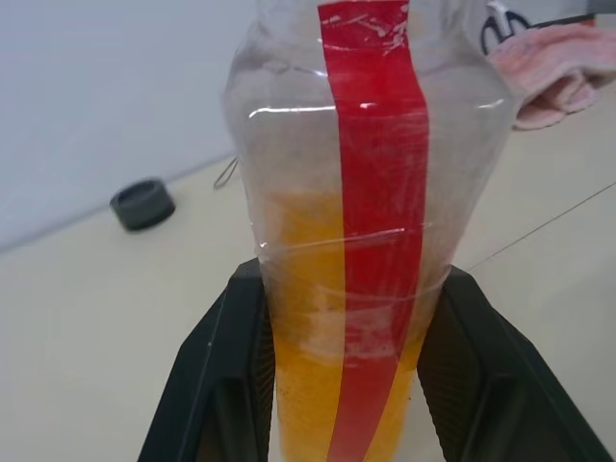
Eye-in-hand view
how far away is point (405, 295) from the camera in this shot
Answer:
67 millimeters.
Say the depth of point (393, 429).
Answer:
88 millimeters.
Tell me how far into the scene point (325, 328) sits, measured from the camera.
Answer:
70 millimeters.
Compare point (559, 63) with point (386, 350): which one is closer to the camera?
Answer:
Point (386, 350).
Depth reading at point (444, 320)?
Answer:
68 millimeters.
